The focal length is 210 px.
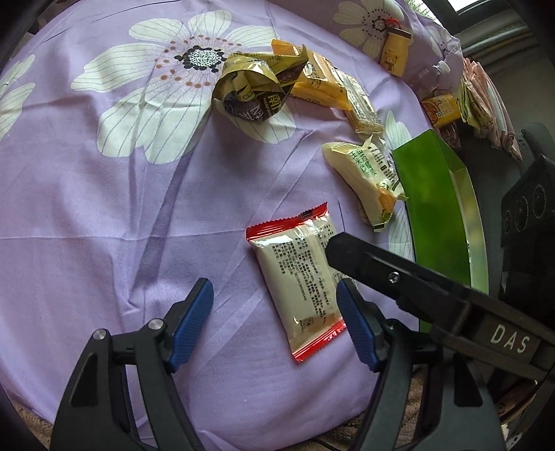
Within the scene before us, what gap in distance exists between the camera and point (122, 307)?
0.291ft

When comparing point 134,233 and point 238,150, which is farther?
point 238,150

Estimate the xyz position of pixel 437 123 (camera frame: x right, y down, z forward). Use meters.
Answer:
(0.491, -0.318, 0.462)

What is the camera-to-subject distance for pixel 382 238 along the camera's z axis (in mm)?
199

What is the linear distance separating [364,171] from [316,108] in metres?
0.090

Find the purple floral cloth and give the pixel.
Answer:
(87, 208)

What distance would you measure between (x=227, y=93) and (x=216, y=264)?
0.121 meters

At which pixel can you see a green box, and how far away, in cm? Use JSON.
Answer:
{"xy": [434, 208], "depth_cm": 20.0}

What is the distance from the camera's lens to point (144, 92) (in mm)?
119

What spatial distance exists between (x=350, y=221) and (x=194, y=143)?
14.4 cm

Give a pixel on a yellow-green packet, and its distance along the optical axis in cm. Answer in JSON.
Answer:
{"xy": [368, 177], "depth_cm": 17.4}

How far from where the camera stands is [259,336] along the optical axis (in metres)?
0.123

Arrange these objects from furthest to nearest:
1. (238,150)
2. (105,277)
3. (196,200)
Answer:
(238,150)
(196,200)
(105,277)

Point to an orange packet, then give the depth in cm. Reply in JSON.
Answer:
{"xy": [319, 83], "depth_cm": 17.4}

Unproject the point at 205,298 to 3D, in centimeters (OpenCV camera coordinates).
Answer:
(-3.7, 3.7, 10.0)

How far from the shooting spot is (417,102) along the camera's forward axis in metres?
0.397

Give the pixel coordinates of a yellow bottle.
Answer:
(394, 52)

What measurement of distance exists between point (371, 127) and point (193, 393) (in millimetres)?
299

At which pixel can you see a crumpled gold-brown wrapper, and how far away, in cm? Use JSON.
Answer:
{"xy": [253, 90], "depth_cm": 12.4}

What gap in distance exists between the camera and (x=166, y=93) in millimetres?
129

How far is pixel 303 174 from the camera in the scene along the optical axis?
0.559ft

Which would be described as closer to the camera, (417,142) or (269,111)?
(269,111)

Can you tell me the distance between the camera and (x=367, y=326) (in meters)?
0.068
